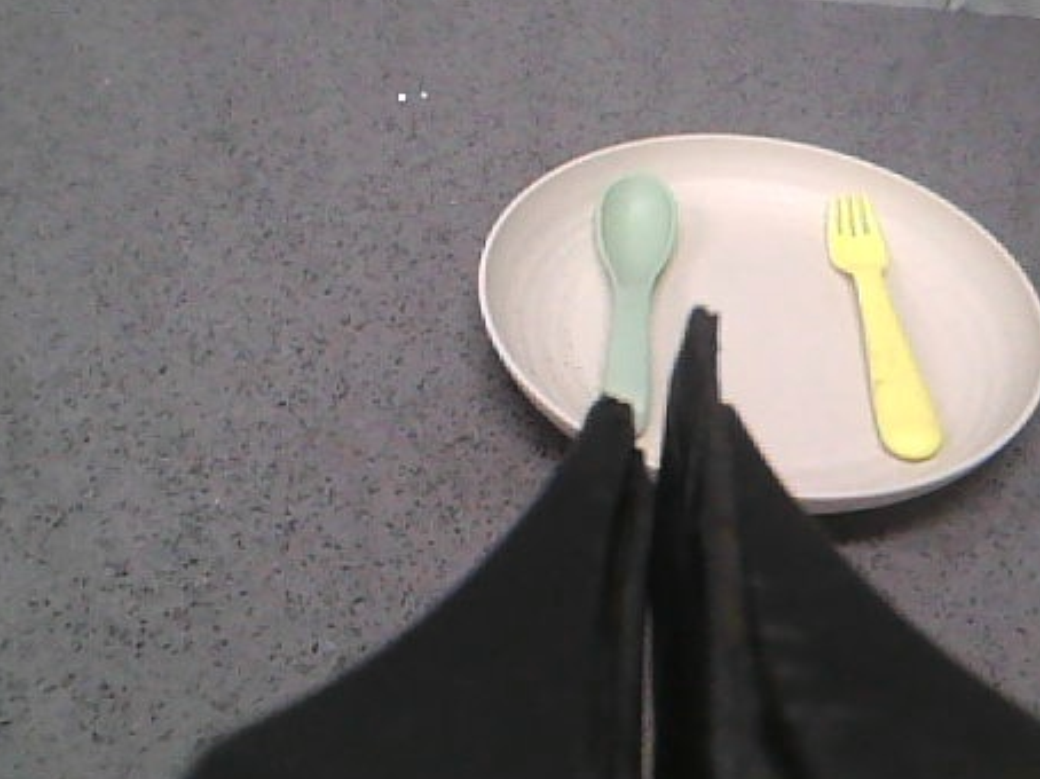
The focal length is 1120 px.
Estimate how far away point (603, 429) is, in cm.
11.3
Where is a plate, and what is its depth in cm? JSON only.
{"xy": [752, 195], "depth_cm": 52.8}
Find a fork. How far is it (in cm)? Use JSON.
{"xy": [910, 431], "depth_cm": 41.1}
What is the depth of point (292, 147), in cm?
54.8
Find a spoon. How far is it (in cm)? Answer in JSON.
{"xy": [635, 221], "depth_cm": 48.8}
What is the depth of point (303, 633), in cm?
33.5
